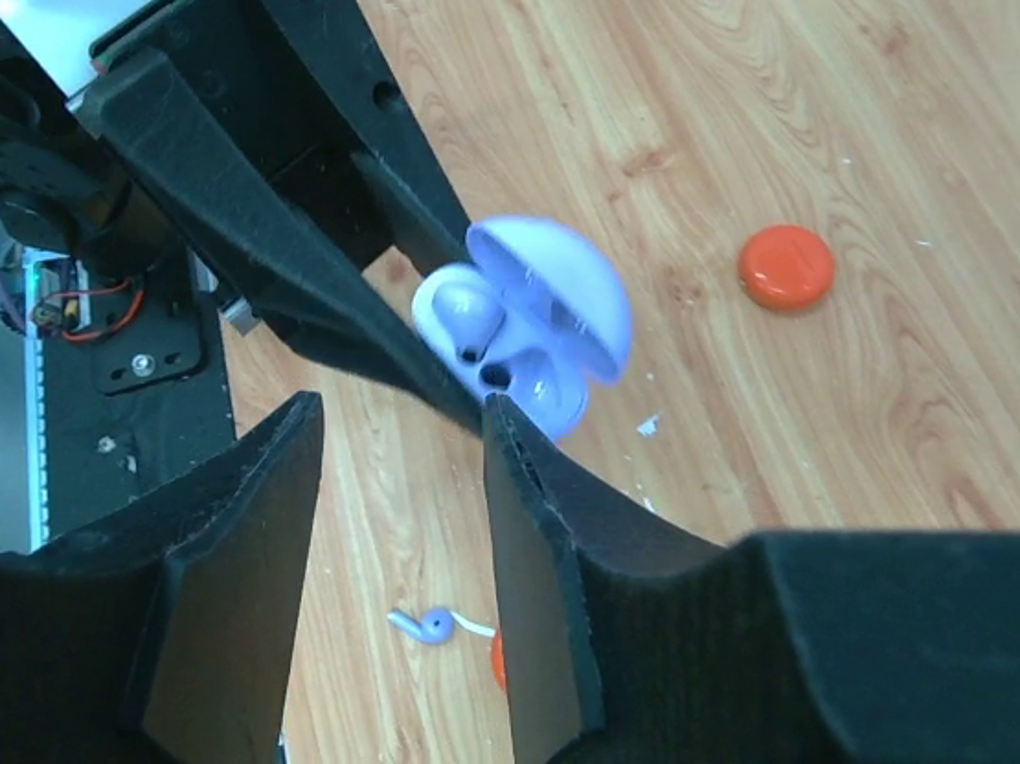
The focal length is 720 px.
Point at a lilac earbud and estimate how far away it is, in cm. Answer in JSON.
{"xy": [434, 627], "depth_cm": 36.2}
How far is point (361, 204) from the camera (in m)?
0.222
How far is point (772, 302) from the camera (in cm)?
39.0
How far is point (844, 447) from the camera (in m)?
0.369
